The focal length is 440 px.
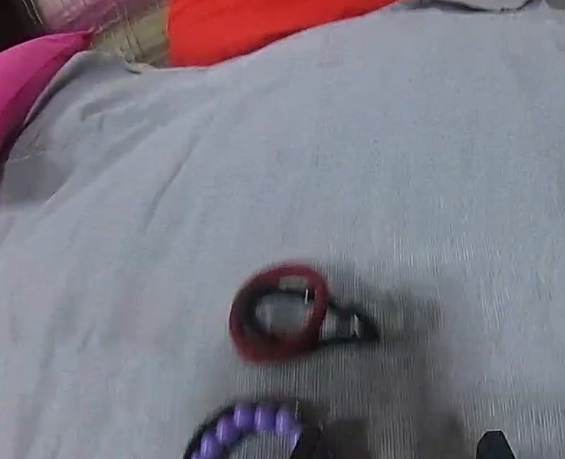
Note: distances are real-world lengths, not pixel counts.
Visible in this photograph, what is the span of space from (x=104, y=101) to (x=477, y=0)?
1.566 ft

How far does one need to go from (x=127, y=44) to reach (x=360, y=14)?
581mm

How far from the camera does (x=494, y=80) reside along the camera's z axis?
280mm

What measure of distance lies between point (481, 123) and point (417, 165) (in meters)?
0.054

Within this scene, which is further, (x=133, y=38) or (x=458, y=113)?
(x=133, y=38)

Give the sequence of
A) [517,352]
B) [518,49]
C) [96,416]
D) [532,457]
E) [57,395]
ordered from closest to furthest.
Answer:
1. [532,457]
2. [517,352]
3. [96,416]
4. [57,395]
5. [518,49]

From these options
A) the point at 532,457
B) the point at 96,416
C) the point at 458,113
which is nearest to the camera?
the point at 532,457

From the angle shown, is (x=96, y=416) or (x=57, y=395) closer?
(x=96, y=416)

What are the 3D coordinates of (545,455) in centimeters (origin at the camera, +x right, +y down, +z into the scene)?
(8.4, 7.2, 11.1)

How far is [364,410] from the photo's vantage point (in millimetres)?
149

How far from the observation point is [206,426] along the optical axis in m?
0.164

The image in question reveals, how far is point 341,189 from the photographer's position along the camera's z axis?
0.801ft

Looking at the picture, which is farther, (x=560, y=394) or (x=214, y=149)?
(x=214, y=149)

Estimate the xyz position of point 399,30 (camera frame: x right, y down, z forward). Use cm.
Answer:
(10.6, -21.2, 42.0)

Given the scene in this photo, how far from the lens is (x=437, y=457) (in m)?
0.126

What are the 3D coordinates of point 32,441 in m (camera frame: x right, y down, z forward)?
(-0.158, 0.109, 0.212)

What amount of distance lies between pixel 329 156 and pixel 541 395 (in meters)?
0.189

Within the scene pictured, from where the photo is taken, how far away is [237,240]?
9.75 inches

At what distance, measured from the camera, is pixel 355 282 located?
193 millimetres

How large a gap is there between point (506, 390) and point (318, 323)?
0.256ft

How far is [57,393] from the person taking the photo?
22.7 centimetres

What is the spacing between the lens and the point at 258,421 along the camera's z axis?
0.156 meters

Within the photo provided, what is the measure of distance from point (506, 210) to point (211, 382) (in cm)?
15.6
